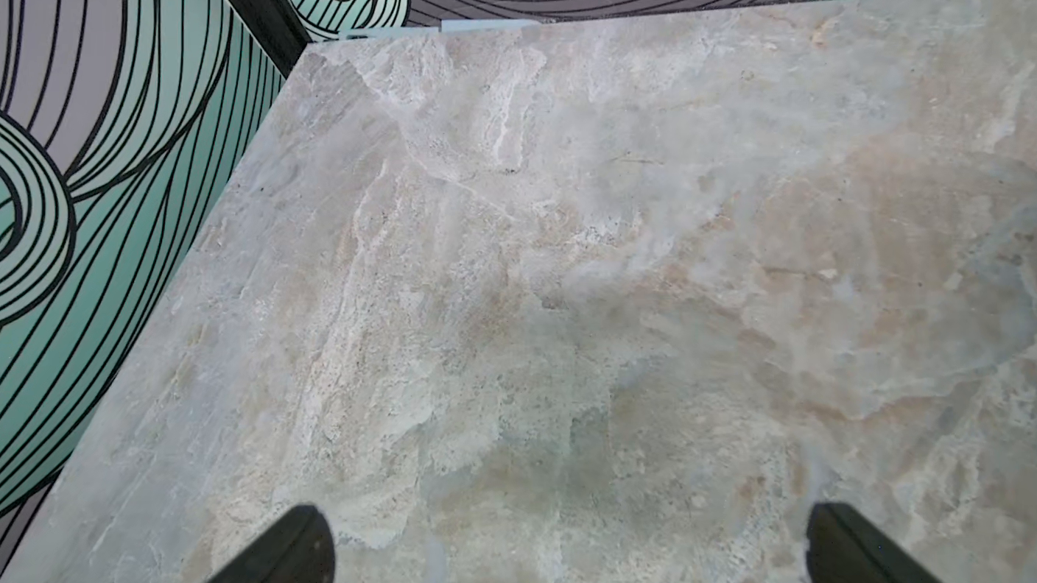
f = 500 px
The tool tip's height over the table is 121 mm.
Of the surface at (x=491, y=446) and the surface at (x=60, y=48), the surface at (x=491, y=446) is lower.
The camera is 227 mm above the table.
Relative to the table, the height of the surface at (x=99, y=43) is 91 mm.
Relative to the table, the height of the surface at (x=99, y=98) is 73 mm.
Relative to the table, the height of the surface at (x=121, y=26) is 89 mm.
